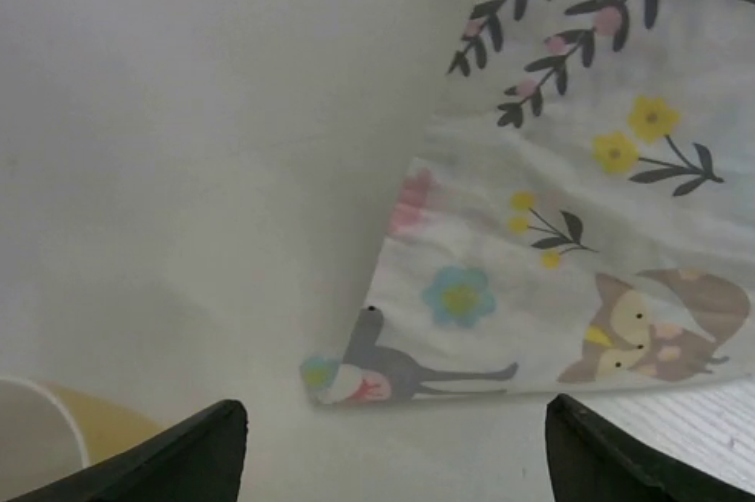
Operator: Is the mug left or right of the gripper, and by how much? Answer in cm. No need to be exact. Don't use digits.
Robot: left fourteen centimetres
